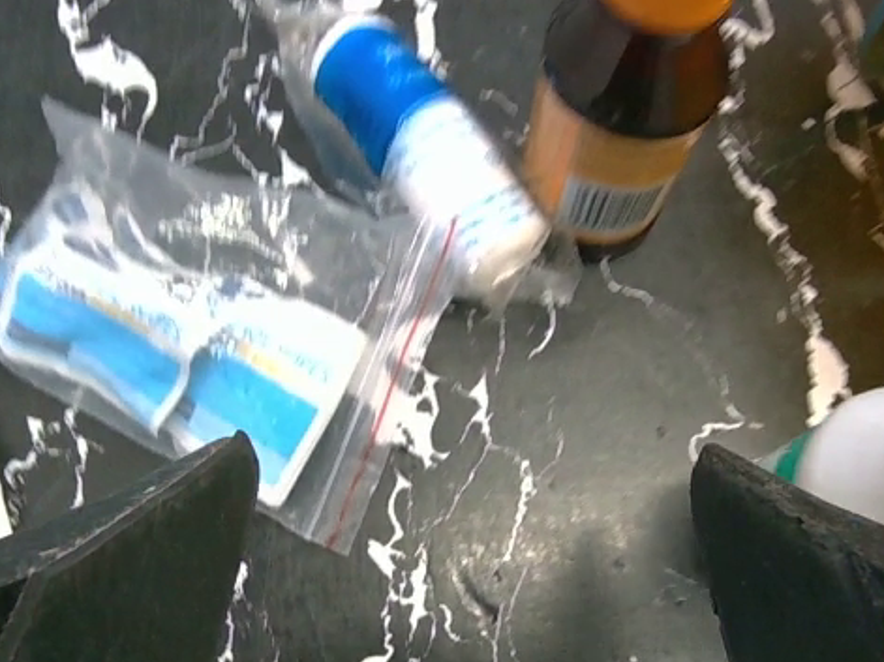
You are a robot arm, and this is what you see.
Does nudging the white bottle seen at (419,137) on its left side, as the camera sees it, move it closer or farther, relative to the brown bottle seen at (635,68)?
A) closer
B) farther
=> A)
In a left-right flipped copy of this picture, which side would the white bottle seen at (419,137) be on relative to the brown bottle seen at (635,68), right or left?
A) right
B) left
=> A)
